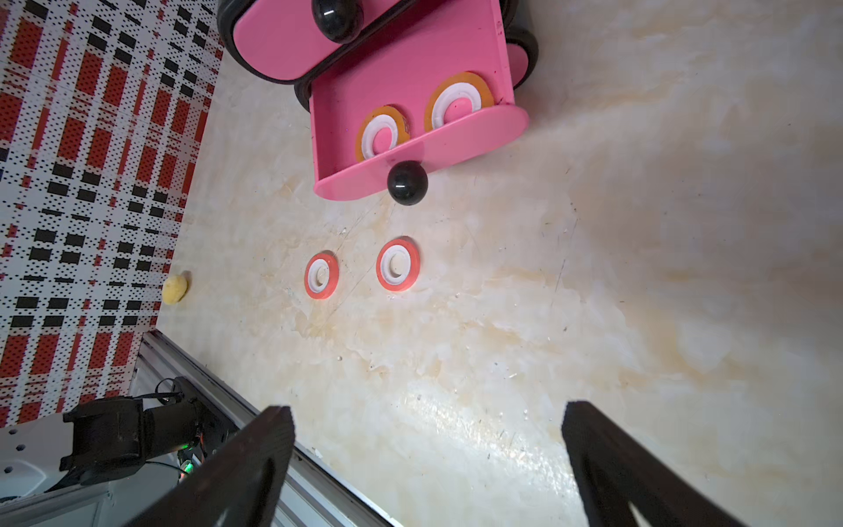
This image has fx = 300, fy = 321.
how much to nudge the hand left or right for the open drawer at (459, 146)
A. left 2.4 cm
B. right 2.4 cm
B.
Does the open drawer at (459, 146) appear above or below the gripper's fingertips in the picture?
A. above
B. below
A.
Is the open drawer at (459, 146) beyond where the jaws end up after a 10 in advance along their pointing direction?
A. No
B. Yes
A.
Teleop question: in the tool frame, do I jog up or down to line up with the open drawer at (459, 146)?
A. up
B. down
A.
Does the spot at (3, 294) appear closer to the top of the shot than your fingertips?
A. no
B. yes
B.
